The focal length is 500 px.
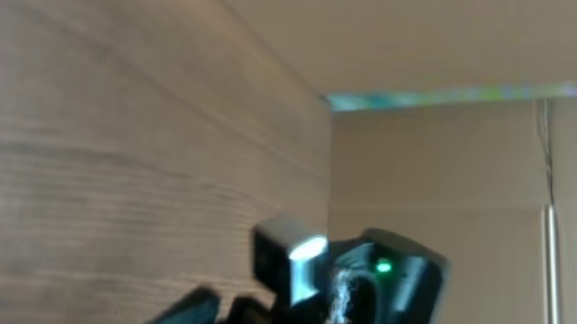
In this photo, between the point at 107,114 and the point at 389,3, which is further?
the point at 389,3

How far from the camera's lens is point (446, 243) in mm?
947

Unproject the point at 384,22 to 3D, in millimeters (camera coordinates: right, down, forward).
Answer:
(144, -206, 738)

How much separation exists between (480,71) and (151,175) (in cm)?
60.6

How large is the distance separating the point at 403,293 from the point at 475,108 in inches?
28.73

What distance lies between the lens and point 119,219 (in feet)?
1.674

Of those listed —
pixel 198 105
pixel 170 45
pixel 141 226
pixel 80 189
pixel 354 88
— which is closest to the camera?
pixel 80 189

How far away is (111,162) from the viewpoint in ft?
1.653

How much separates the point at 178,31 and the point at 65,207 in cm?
25.8

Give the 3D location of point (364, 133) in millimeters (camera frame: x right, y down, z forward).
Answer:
(166, -61, 1073)

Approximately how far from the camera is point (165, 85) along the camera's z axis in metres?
0.587

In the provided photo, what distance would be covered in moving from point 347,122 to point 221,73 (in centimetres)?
45.9

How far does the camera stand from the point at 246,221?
73.8 centimetres

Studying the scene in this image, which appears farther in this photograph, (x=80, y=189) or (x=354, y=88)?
(x=354, y=88)

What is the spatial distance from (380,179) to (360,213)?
82mm

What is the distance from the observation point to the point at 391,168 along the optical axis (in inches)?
40.53

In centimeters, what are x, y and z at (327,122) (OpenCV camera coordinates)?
(8.6, -8.3, 106.8)

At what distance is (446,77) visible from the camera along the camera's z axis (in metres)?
0.912

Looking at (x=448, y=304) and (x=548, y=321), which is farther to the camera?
(x=448, y=304)

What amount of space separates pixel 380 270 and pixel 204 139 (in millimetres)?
362

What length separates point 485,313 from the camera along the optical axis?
34.89 inches

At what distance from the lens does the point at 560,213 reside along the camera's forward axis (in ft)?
2.861

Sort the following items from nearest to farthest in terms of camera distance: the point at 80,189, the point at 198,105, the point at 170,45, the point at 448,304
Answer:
the point at 80,189 < the point at 170,45 < the point at 198,105 < the point at 448,304
